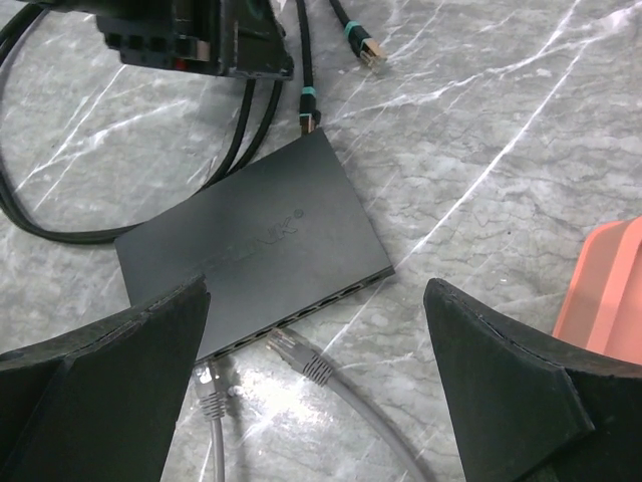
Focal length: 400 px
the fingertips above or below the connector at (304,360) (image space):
above
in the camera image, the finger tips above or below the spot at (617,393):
above
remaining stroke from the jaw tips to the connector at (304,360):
1.3 cm
